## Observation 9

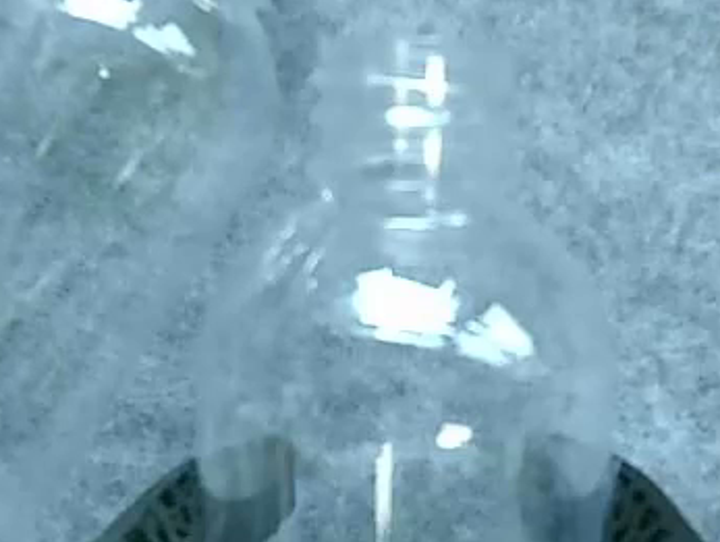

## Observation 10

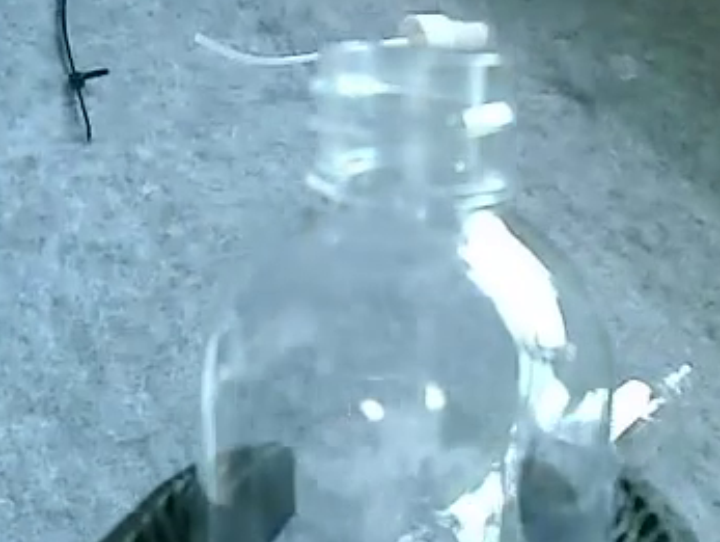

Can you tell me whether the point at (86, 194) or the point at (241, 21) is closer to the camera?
the point at (86, 194)
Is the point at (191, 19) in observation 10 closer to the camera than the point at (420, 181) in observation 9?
no
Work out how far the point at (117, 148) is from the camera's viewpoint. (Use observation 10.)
33.4 centimeters
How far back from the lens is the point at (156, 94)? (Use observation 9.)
14.5 centimeters
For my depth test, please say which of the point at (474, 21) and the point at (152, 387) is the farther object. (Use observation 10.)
the point at (474, 21)
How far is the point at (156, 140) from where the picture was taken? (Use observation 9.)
14.4 centimeters
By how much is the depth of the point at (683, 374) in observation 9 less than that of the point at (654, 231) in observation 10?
23.2 centimeters
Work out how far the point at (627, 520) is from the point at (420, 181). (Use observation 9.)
5.5 centimeters
